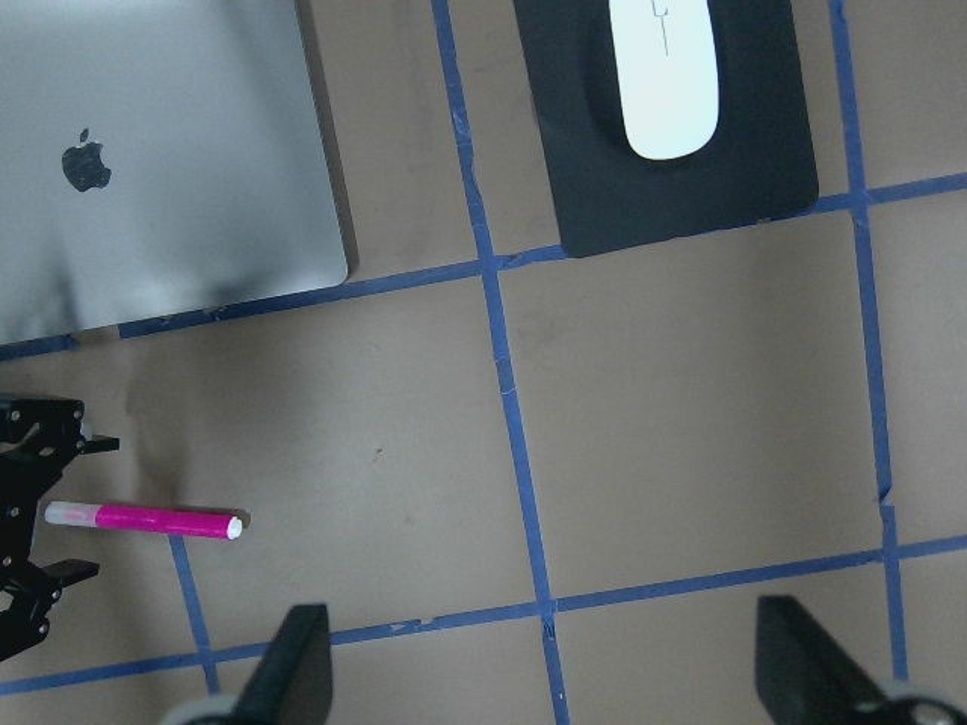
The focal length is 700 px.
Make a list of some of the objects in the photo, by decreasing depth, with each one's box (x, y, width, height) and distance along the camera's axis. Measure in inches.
pink marker: [44, 501, 199, 38], 18.4 in
silver laptop: [0, 0, 348, 343], 17.3 in
black mouse pad: [515, 0, 302, 257], 17.3 in
white computer mouse: [609, 0, 110, 160], 16.2 in

